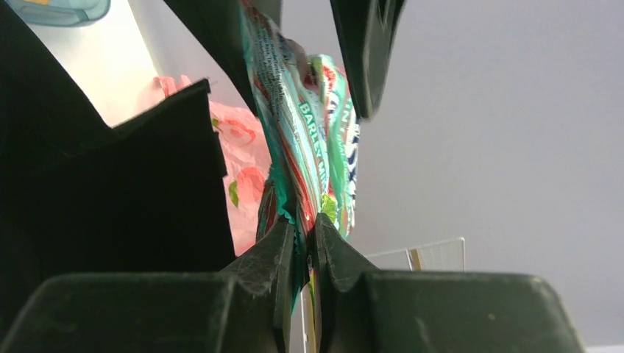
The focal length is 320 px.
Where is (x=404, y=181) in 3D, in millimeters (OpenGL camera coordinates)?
(197, -11, -664)

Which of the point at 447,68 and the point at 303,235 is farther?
the point at 447,68

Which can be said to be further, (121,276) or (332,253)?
(332,253)

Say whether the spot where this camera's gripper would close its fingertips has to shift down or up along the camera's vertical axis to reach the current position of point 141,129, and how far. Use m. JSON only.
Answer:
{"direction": "up", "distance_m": 0.051}

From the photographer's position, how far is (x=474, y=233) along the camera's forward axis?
25.88 inches

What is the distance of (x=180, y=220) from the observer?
0.898 ft

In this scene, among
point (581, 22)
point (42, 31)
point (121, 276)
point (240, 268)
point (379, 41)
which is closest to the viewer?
point (121, 276)

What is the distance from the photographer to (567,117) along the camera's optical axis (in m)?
0.59

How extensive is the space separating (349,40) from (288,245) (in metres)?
0.07

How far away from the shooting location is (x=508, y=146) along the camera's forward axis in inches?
24.45

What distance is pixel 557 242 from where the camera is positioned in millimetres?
632

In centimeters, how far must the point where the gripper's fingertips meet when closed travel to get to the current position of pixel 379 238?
58.5

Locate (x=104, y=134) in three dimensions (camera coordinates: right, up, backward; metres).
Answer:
(-0.130, 0.027, -0.201)

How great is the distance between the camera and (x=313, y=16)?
620 mm

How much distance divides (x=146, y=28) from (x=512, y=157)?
81.2 centimetres

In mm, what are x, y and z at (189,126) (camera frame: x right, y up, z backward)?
(-104, 43, -276)

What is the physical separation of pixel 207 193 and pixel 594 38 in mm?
720

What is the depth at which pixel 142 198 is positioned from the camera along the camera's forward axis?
28.6cm

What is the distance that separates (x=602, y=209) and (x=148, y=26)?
100.5cm

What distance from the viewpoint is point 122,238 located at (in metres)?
0.29

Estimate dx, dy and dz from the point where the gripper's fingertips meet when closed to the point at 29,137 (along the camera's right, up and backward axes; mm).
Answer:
(-176, 43, -52)

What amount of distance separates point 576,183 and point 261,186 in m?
0.60

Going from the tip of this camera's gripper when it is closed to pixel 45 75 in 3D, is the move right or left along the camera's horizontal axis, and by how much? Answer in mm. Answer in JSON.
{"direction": "left", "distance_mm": 144}

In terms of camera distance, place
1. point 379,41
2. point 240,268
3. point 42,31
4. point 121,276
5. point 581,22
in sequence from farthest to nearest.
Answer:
point 581,22 > point 42,31 > point 379,41 > point 240,268 > point 121,276

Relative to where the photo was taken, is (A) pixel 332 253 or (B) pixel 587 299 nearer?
(A) pixel 332 253

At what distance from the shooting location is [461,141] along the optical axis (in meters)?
0.63

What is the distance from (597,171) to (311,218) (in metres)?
0.73
